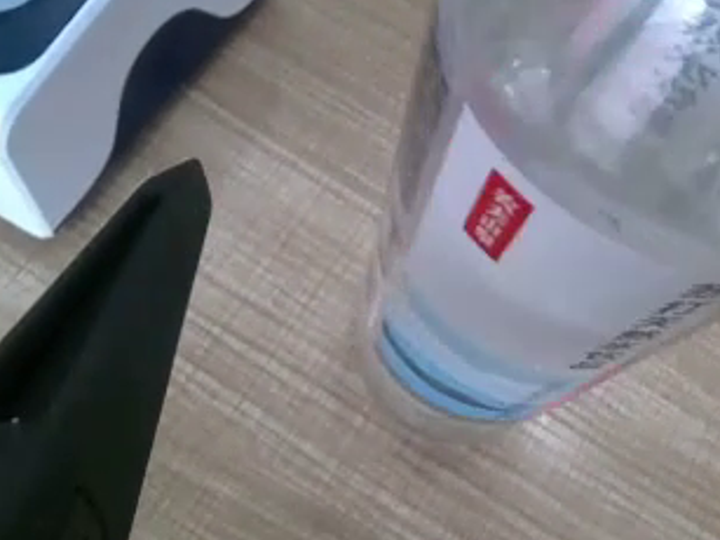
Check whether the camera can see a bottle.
Yes
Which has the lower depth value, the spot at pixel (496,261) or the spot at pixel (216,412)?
spot at pixel (496,261)
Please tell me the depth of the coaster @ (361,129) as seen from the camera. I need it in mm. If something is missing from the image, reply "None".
None
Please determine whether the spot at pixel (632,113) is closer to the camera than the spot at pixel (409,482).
Yes
